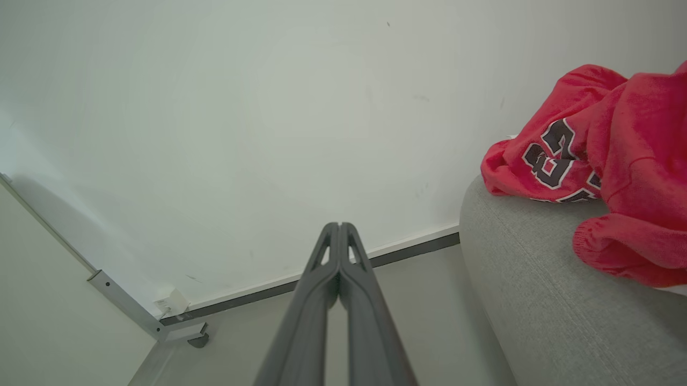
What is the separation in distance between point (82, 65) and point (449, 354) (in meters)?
1.070

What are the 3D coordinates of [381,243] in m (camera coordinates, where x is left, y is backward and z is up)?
(-0.118, -0.793, -0.087)

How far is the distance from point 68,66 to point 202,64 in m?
0.351

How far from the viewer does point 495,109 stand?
1.901 ft

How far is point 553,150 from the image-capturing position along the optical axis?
0.277 m

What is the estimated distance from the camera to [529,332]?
255 millimetres

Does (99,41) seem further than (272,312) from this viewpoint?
No

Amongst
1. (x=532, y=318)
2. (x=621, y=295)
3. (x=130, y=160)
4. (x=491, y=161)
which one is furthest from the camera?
(x=130, y=160)

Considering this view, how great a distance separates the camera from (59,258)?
2.274ft

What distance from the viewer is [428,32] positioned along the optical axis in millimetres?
517

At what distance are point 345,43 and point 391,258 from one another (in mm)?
585

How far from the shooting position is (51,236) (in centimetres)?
69.0

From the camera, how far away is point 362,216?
75.0 cm

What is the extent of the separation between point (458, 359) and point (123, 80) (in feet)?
3.225

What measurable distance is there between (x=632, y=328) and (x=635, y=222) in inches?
3.19

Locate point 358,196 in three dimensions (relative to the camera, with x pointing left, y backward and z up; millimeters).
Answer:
(-42, -718, 49)

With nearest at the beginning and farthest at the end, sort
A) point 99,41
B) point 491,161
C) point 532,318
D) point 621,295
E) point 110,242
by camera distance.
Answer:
point 621,295 < point 532,318 < point 491,161 < point 99,41 < point 110,242

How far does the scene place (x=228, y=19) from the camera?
20.89 inches

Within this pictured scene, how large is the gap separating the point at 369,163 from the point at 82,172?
838 mm

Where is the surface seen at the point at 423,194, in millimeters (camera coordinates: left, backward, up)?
(-216, -701, 54)

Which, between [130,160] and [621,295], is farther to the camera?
[130,160]

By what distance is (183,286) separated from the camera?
957mm

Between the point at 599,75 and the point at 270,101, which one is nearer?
the point at 599,75
